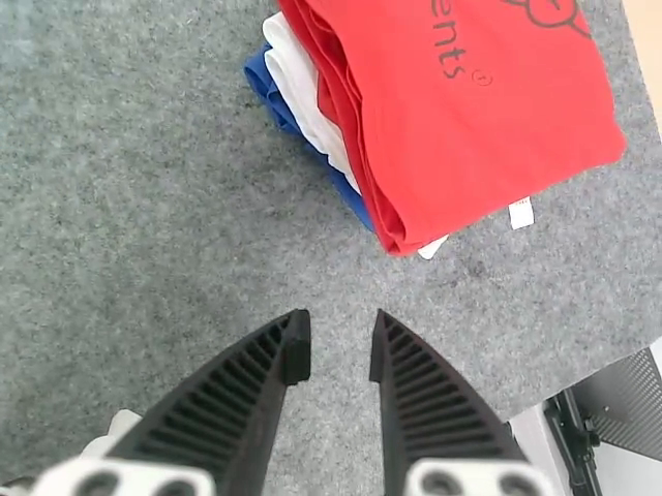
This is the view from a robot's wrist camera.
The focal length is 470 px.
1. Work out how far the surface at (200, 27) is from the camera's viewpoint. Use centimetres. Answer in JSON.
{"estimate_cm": 24.7}
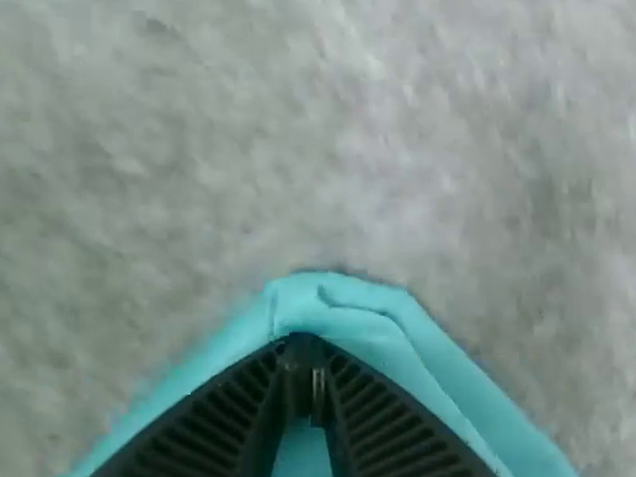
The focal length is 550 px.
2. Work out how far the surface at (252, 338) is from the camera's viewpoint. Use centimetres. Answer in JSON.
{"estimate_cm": 12.0}
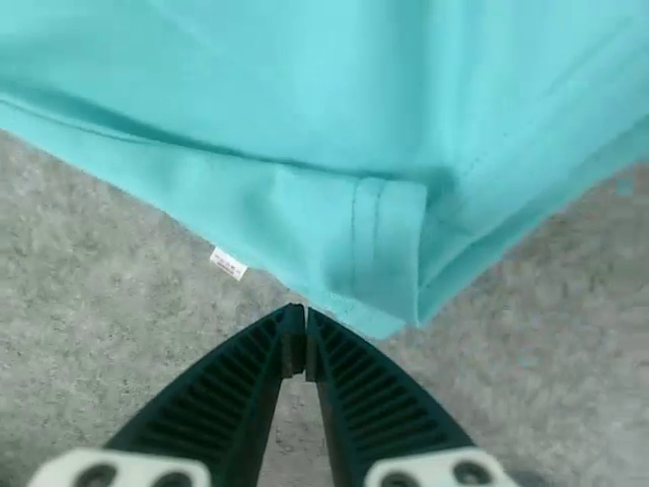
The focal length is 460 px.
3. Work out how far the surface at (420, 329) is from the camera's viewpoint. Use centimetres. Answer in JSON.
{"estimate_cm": 18.2}
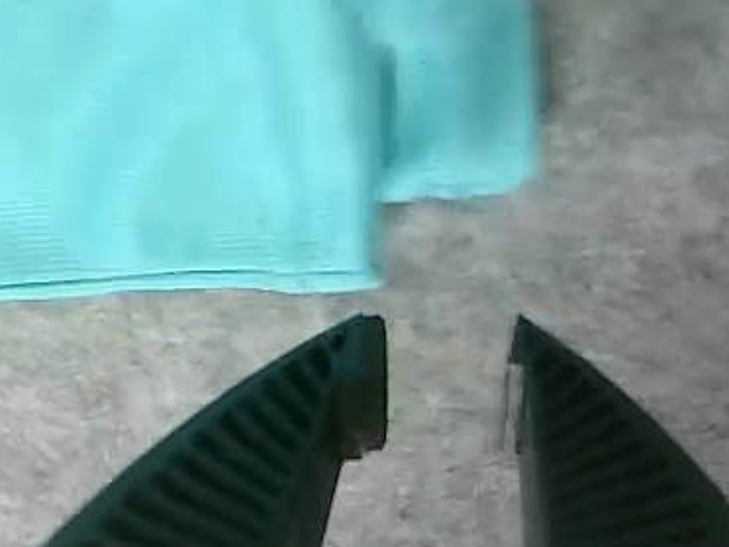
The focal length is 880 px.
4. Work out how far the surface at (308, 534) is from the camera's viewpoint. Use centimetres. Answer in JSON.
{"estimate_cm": 10.5}
